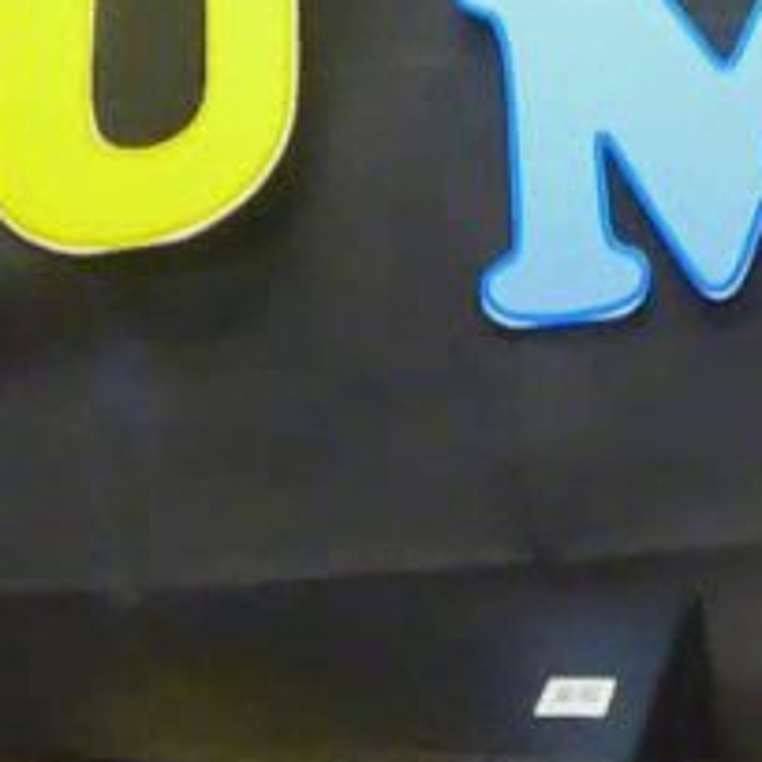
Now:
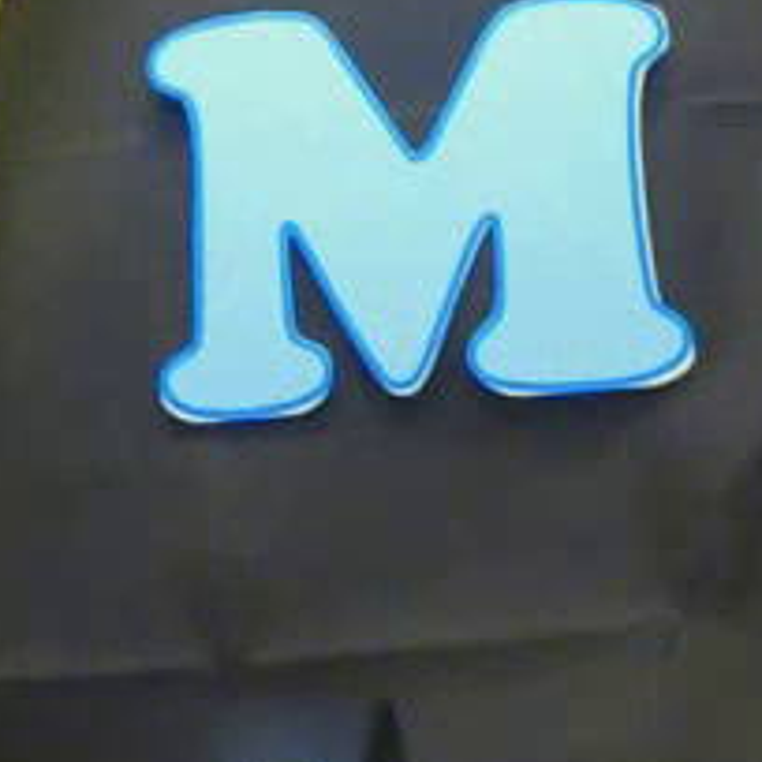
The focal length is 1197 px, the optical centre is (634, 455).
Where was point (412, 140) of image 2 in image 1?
[719, 49]
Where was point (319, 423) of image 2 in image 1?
[636, 327]
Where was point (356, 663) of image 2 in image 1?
[669, 560]
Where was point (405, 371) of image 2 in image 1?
[721, 275]
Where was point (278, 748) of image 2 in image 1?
[586, 643]
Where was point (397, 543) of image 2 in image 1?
[712, 443]
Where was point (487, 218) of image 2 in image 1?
out of view
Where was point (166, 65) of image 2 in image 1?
out of view
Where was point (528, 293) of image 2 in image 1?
out of view
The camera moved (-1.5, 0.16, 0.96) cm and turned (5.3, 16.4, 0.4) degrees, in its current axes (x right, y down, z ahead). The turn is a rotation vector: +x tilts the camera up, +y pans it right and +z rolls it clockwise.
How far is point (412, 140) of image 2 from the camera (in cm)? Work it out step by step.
Match in image 1: (719, 49)
Lens distortion: too large to triangulate
Estimated depth: about 71.3 cm
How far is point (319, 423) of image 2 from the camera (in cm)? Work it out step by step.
Match in image 1: (636, 327)
Lens distortion: too large to triangulate
Estimated depth: about 69.9 cm
